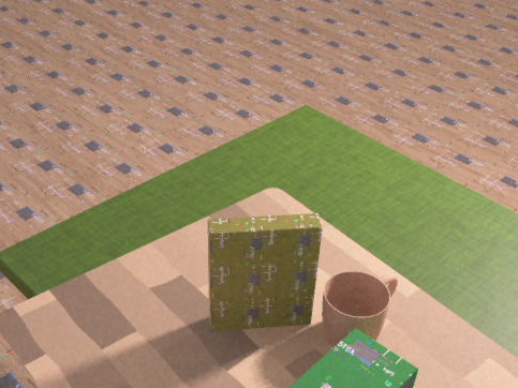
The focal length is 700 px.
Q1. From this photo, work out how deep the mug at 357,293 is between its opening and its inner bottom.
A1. 0.060 metres

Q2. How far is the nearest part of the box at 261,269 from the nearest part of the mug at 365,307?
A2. 0.010 metres

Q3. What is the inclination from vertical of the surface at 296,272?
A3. 0°

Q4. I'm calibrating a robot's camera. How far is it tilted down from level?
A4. 36°

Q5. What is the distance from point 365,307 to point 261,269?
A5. 0.149 metres

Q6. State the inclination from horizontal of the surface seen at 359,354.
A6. 0°

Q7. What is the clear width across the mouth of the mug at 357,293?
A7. 0.072 metres

